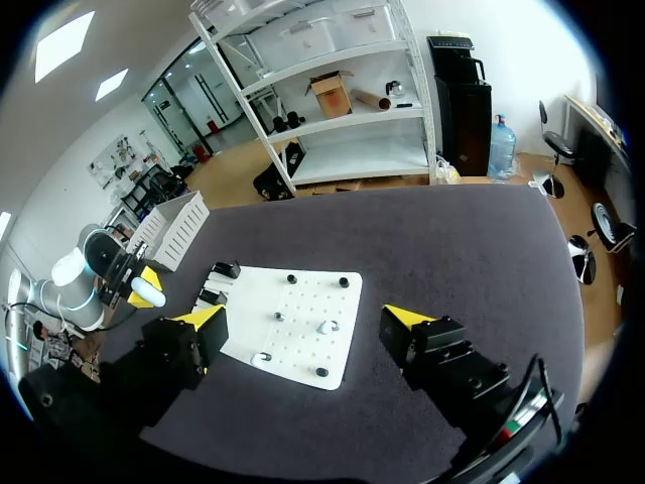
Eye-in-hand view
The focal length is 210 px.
Q: Which of the two, the box @ <176, 227> or the point at <230, 78>, is further from the camera? Reply in plain English.
A: Of the box @ <176, 227> and the point at <230, 78>, the more distant from the viewpoint is the point at <230, 78>.
Q: What depth does the camera see the board @ <303, 364> at? Reply in plain English.
A: From the lens, the board @ <303, 364> is about 22.8 centimetres away.
Q: How far off is the case @ <152, 294> from whoever took this picture? Reply in plain English.
A: The image puts the case @ <152, 294> at a depth of 21.6 centimetres.
Q: For the point at <328, 133> and the point at <385, 355>, which is farther from the camera? Reply in plain English.
A: Of the point at <328, 133> and the point at <385, 355>, the more distant from the viewpoint is the point at <328, 133>.
Q: So which is further, the point at <242, 150> or the point at <324, 138>? Reply in plain English.
A: Of the pair the point at <242, 150> and the point at <324, 138>, the one farther out is the point at <242, 150>.
